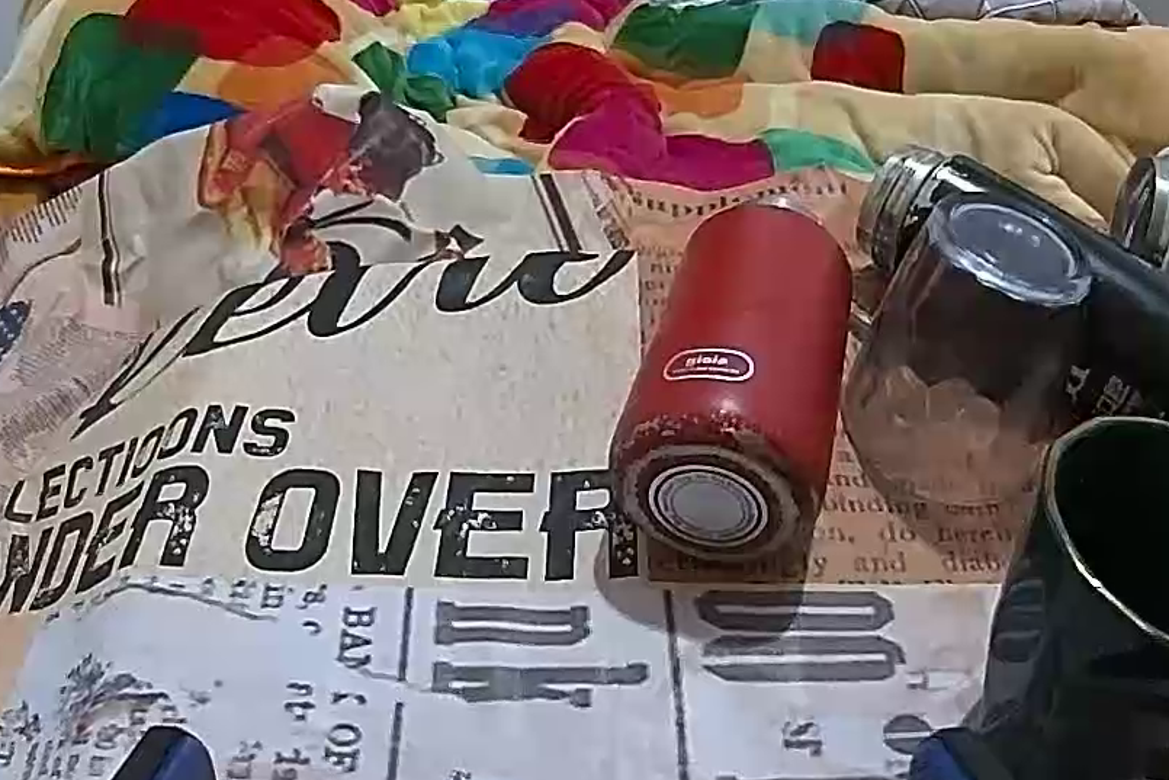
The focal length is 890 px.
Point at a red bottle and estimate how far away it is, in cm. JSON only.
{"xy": [722, 437], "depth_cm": 21.7}
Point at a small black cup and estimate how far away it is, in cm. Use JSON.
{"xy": [1158, 561], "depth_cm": 18.8}
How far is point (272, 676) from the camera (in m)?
0.24
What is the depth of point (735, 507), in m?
0.23
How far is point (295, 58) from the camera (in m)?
0.59
